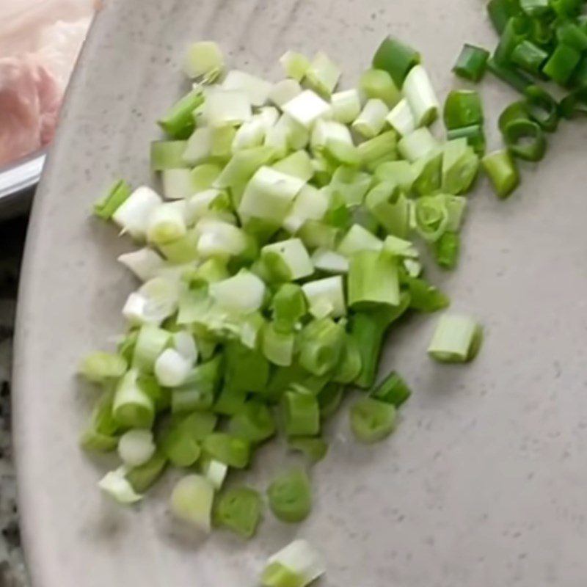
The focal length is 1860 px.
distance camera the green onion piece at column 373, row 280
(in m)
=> 0.322
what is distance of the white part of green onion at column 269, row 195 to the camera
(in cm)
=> 32.9
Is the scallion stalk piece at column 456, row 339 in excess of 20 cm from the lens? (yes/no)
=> Yes.
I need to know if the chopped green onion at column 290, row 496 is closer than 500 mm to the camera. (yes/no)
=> Yes.
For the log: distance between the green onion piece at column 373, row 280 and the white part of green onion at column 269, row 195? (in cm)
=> 2.5
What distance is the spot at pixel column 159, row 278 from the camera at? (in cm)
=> 33.5
